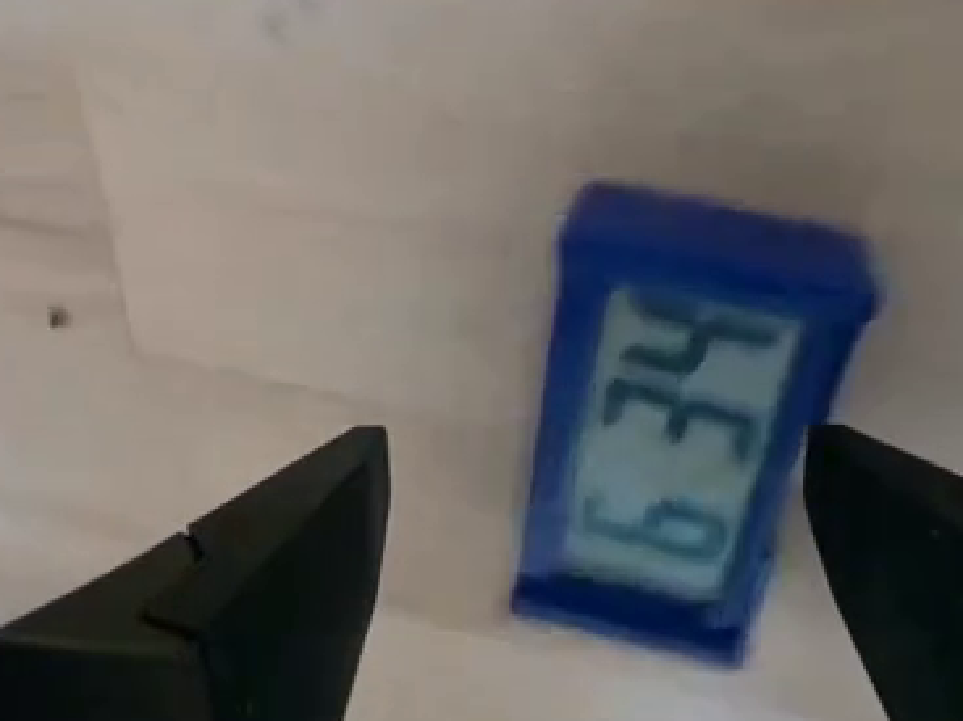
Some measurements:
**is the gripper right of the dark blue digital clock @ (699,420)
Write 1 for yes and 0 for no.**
0

